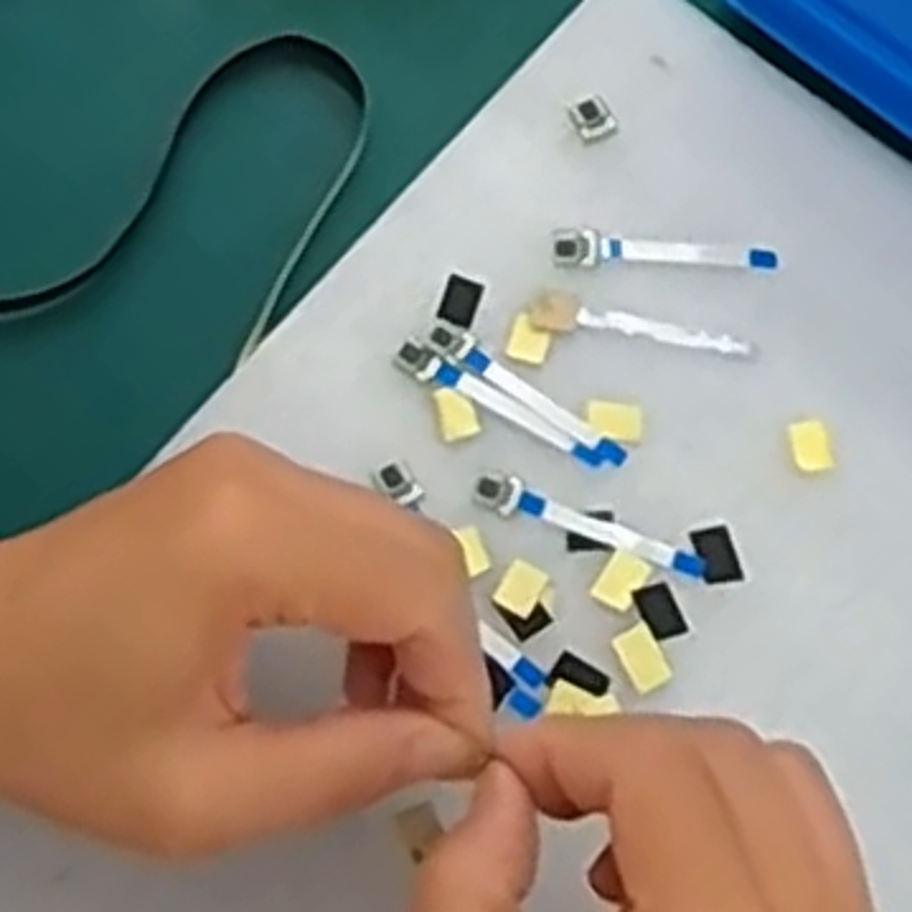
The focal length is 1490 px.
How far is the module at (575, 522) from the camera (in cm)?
37.9
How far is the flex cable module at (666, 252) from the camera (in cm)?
40.7
